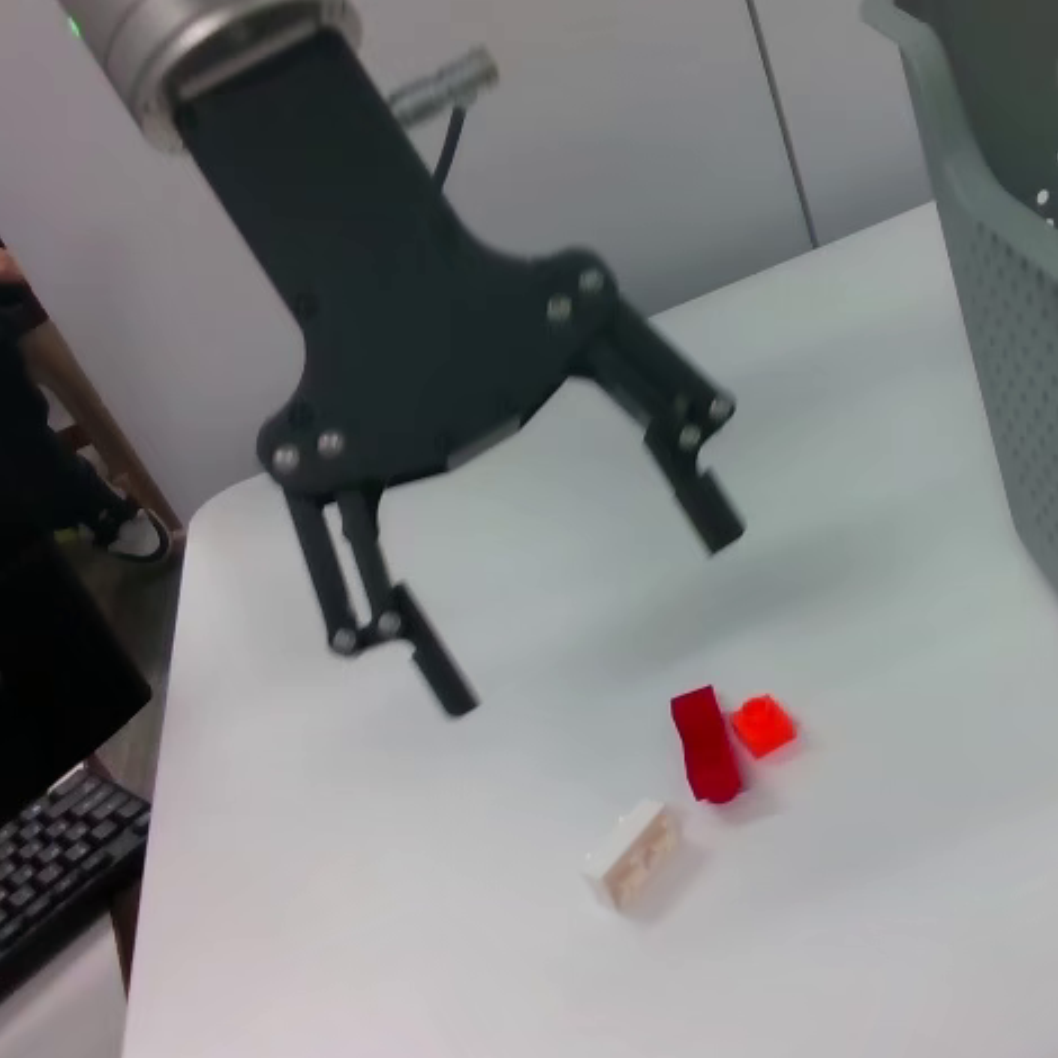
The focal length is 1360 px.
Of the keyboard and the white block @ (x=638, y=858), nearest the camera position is the white block.
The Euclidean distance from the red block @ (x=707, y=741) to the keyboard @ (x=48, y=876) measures 57.0 cm.
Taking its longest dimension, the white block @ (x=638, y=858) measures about 3.4 cm.
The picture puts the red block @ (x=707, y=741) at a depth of 43.2 cm.
